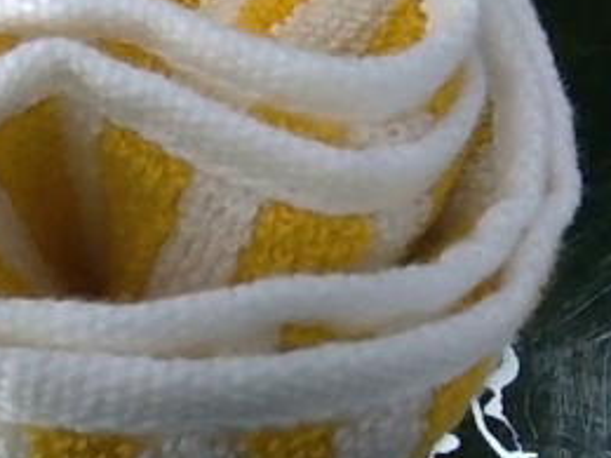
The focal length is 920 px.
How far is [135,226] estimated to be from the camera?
0.276 feet

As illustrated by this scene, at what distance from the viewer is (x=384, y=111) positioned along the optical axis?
0.271 ft

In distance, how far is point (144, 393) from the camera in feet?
0.233

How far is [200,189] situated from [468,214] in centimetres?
2.5

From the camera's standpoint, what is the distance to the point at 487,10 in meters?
0.090

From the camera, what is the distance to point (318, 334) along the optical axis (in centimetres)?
7.6

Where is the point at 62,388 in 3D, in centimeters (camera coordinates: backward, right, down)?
(-7.1, -1.9, 1.3)

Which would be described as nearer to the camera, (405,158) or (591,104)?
(405,158)

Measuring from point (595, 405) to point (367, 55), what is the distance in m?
0.085

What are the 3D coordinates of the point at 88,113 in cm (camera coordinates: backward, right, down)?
(-8.1, -1.9, -1.0)

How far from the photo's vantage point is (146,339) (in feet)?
0.236

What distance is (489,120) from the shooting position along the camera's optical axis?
0.089m

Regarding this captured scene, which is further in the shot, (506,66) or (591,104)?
(591,104)

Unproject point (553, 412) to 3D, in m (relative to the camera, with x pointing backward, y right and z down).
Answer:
(-0.154, 0.040, 0.030)

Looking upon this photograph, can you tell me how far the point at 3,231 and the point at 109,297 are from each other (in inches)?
0.47

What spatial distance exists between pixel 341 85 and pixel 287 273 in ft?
0.055

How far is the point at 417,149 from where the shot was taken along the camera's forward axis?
0.083m

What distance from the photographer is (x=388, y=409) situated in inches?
3.12

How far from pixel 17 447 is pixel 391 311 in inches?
1.30

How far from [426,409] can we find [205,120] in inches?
1.26
